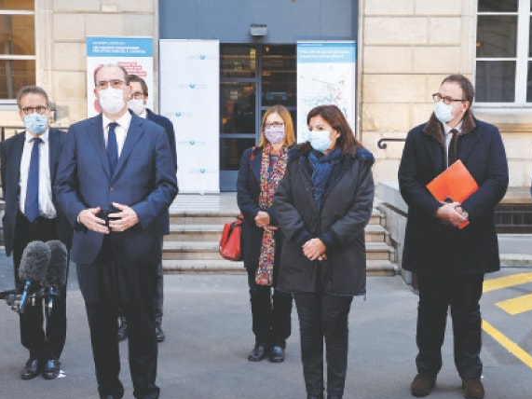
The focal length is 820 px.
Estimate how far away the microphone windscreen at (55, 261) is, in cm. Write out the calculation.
Edges: (57, 240), (57, 286)
Actual span ~ 28.5 cm
Apparent span = 286 - 240 = 46 px
Distance = focal length * actual span / apparent span = 820 * 28.5 / 46 = 508.0 cm
